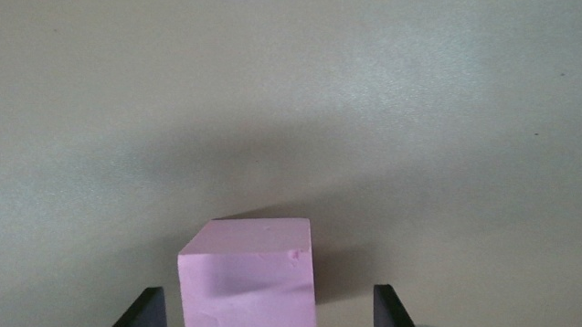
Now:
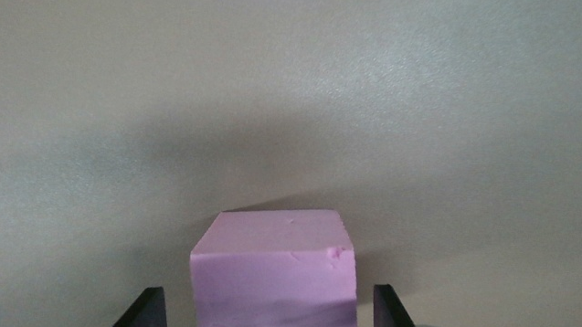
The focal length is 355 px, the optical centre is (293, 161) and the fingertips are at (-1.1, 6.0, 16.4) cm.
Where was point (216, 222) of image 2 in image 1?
[204, 228]
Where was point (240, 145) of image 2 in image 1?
[229, 161]
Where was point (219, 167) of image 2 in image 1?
[210, 181]
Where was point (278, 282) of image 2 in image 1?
[249, 278]
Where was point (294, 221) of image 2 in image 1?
[270, 228]
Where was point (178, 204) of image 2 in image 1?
[174, 213]
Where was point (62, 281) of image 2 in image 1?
[76, 279]
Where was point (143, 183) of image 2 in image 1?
[145, 194]
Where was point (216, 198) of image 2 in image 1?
[208, 207]
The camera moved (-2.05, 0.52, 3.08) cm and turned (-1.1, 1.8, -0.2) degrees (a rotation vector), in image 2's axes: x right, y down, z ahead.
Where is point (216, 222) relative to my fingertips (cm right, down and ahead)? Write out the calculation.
Match in image 1: (204, 228)
Lens distortion: small
Without the rotation = (204, 228) rotated by (1.1, -1.8, 0.2) degrees = (192, 221)
Disparity in x = 192 - 216 = -24 px
Pixels from centre = 192 - 293 = -101 px
Depth = (focal length * move right - pixels from centre * move ahead) / disparity = (355 * (-2.05) - (-101) * 3.08) / (-24) = (-727.75 - (-311.08)) / (-24) = -416.67 / (-24) = 17.4 cm
Right of the camera = (x - centre x) * depth / focal length = (216 - 293) * 17.4 / 355 = -3.8 cm
Down from the camera = (y - centre y) * depth / focal length = (222 - 161) * 17.4 / 355 = 3.0 cm
Offset = (right, down, depth) - fingertips = (-3.8, 3.0, 17.4) - (-1.1, 6.0, 16.4) = (-2.7, -3.0, 1.0) cm
Between the fingers? no
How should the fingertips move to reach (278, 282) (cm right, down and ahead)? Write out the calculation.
Match in image 1: (249, 278)
Lens distortion: small
Without the rotation = (249, 278) rotated by (1.1, -1.8, 0.2) degrees = (238, 271)
Disparity in x = 238 - 278 = -40 px
Pixels from centre = 238 - 293 = -55 px
Depth = (focal length * move right - pixels from centre * move ahead) / disparity = (355 * (-2.05) - (-55) * 3.08) / (-40) = (-727.75 - (-169.4)) / (-40) = -558.35 / (-40) = 14.0 cm
Right of the camera = (x - centre x) * depth / focal length = (278 - 293) * 14.0 / 355 = -0.6 cm
Down from the camera = (y - centre y) * depth / focal length = (282 - 161) * 14.0 / 355 = 4.8 cm
Offset = (right, down, depth) - fingertips = (-0.6, 4.8, 14.0) - (-1.1, 6.0, 16.4) = (0.5, -1.2, -2.4) cm
Between the fingers? maybe
